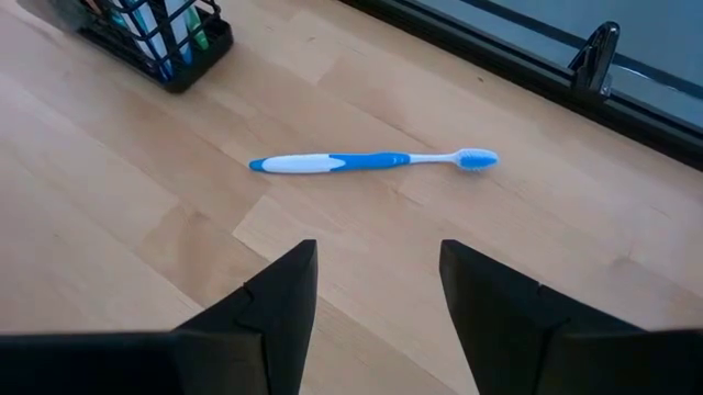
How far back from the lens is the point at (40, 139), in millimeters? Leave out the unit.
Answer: 276
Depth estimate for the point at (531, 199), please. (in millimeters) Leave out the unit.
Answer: 260
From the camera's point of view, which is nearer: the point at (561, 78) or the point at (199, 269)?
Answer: point at (199, 269)
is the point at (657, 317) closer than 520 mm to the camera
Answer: yes
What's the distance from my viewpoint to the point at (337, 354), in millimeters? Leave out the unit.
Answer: 215
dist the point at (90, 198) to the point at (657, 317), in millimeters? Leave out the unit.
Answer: 394
